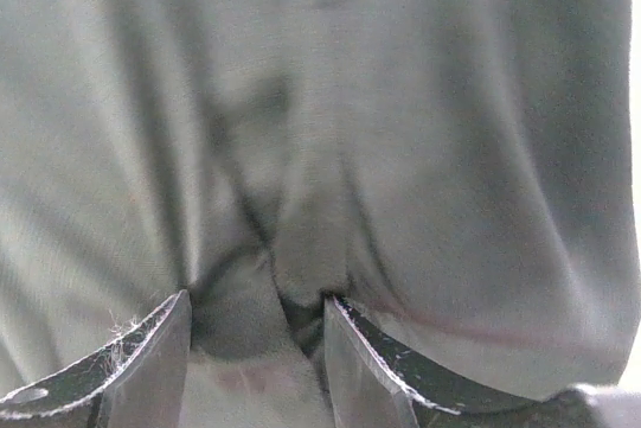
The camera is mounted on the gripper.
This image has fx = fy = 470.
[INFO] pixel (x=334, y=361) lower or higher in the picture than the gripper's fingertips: lower
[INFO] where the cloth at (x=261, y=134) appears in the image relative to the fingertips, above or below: above
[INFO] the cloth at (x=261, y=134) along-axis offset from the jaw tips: 1.4 inches
